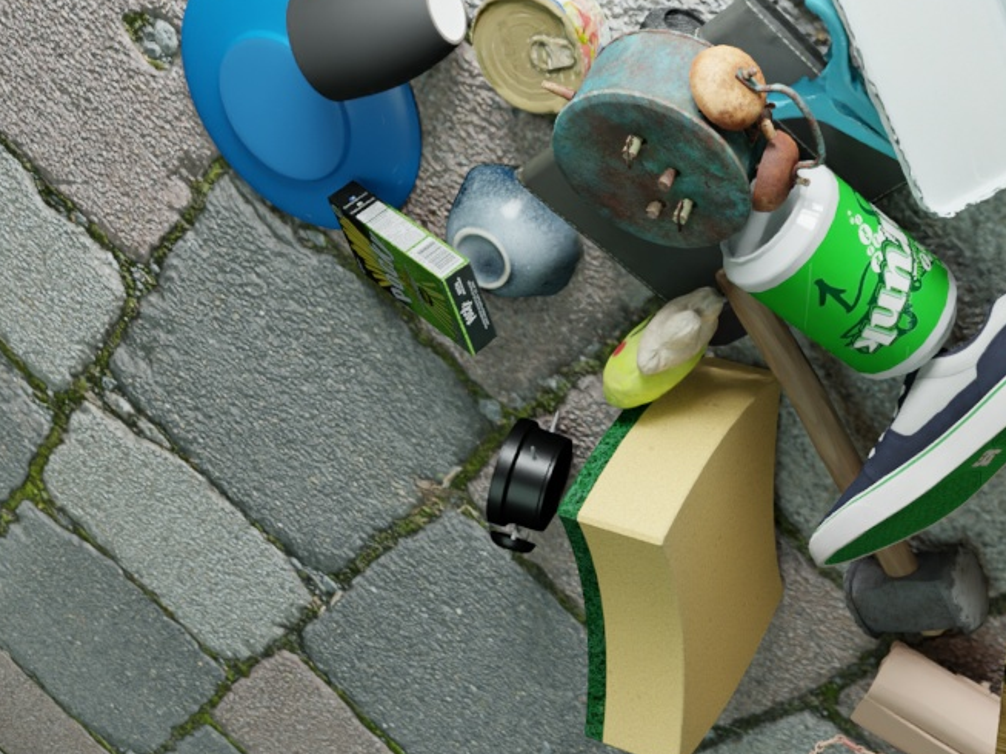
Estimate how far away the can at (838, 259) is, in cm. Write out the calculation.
Edge pixels: (752, 213), (931, 359)
True span ≈ 14.1 cm
Span in the image = sqrt((931 - 752)^2 + (359 - 213)^2) = 231 px
Focal length ≈ 1410 px
Distance = focal length * true span / span in the image = 1410 * 14.1 / 231 = 86.1 cm
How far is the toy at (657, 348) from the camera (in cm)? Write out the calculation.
Edge pixels: (604, 395), (727, 301)
True span ≈ 10.2 cm
Span in the image = sqrt((727 - 604)^2 + (395 - 301)^2) = 155 px
Distance = focal length * true span / span in the image = 1410 * 10.2 / 155 = 92.8 cm
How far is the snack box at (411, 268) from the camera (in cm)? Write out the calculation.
Edge pixels: (330, 203), (493, 325)
True span ≈ 15.3 cm
Span in the image = sqrt((493 - 330)^2 + (325 - 203)^2) = 204 px
Distance = focal length * true span / span in the image = 1410 * 15.3 / 204 = 105.8 cm
